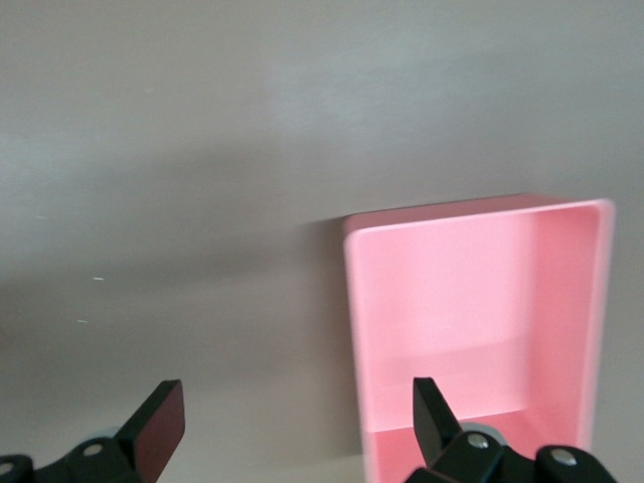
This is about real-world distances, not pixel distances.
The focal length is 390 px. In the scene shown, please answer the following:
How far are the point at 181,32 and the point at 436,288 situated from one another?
389 millimetres

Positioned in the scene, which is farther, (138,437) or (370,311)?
(370,311)

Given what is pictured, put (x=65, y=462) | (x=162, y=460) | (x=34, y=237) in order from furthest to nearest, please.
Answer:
(x=34, y=237) > (x=162, y=460) > (x=65, y=462)

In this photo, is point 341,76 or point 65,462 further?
point 341,76

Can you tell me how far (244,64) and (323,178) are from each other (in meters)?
0.139

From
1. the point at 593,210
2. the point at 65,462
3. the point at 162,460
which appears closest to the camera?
the point at 65,462

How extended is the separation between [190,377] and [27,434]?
221mm

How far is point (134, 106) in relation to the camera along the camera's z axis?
39.1 centimetres

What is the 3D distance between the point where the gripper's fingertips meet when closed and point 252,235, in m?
0.290

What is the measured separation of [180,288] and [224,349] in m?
0.093

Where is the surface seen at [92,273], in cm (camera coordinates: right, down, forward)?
(-26.2, 3.4, 43.6)

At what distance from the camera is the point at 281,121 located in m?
0.406

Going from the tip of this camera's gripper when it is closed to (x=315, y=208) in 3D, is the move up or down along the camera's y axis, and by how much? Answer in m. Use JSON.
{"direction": "up", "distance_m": 0.098}

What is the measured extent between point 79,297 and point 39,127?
0.187 meters

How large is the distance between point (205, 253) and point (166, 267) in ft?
0.158

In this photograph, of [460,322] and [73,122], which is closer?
[73,122]

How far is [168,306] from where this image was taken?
0.454m

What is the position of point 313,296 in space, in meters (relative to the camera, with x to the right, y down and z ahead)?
(-0.013, 0.063, 0.462)

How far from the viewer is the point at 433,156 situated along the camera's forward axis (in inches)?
16.79

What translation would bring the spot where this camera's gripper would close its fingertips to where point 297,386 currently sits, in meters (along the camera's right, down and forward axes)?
(-0.023, 0.124, 0.331)

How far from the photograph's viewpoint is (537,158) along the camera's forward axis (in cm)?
43.6

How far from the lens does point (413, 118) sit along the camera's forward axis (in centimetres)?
41.4

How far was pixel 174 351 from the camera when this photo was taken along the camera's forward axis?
47.0 cm

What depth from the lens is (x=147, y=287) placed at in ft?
1.462

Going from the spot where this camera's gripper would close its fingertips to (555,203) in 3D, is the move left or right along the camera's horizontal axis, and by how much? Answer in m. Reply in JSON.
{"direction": "right", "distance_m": 0.224}

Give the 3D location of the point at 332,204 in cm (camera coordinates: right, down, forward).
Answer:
(0.9, -4.3, 43.4)

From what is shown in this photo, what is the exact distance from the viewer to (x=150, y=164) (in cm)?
40.8
